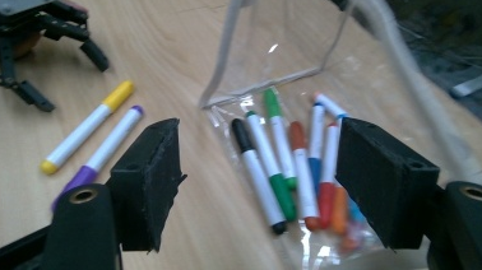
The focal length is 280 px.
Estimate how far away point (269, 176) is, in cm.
29.0
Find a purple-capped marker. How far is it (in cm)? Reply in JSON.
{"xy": [86, 175], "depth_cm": 26.1}
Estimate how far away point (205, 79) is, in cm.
37.8
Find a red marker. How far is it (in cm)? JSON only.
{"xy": [306, 189], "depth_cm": 27.7}
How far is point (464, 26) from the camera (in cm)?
155.1
